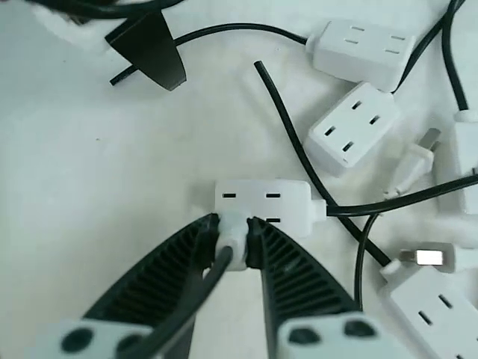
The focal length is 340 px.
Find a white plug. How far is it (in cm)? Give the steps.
Pixel: (340, 138)
Edges: (317, 162), (386, 93)
Span in pixels = sqrt((386 - 317)^2 + (162 - 93)^2) = 98 px
True span ≈ 5.2 cm
Depth = focal length * true span / span in pixels = 340 * 5.2 / 98 = 18.0 cm
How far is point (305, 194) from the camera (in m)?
0.162
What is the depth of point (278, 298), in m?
0.088
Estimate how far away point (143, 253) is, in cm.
17.8
